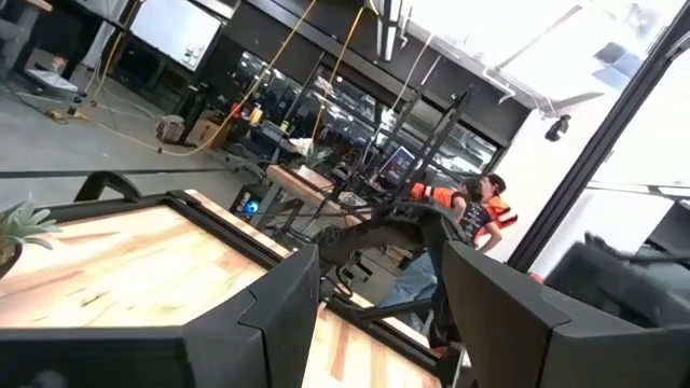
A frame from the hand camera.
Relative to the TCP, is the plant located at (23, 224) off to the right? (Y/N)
N

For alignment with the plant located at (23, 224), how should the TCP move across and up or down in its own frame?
The sideways and vertical offset from the gripper's axis to the plant located at (23, 224) is 12.7 in left and 3.2 in down.

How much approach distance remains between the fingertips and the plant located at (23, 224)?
In the pointing direction, the distance still to close between the jaws and the plant located at (23, 224) is 8.0 in.

